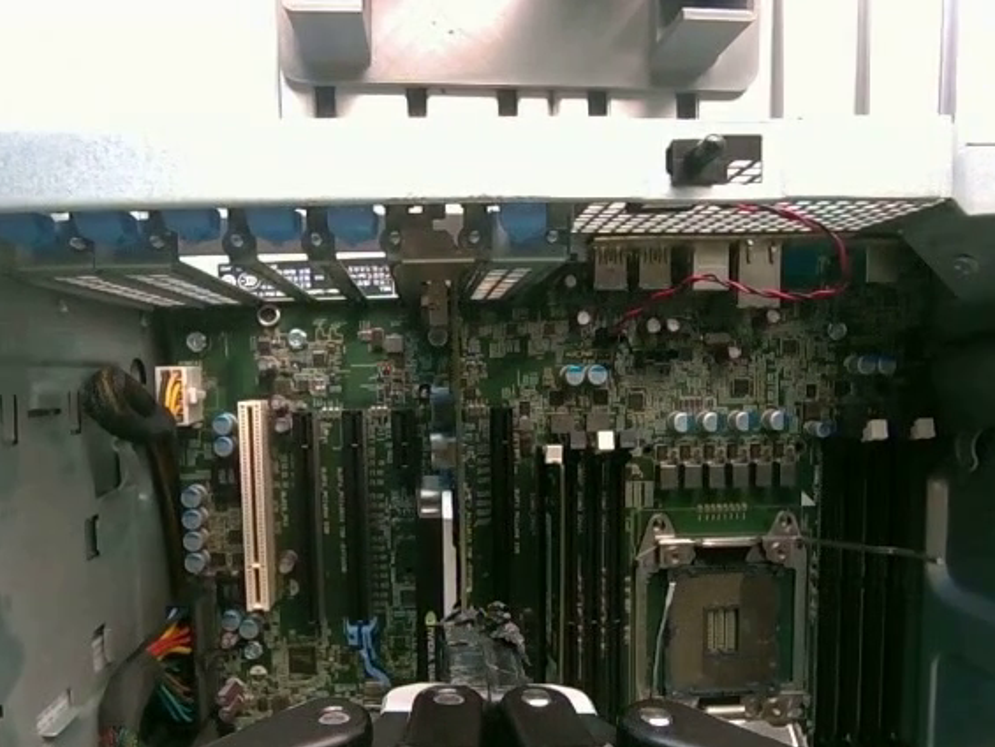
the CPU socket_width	3.0 inches
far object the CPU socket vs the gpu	the CPU socket
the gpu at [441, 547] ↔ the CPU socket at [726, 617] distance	6.0 inches
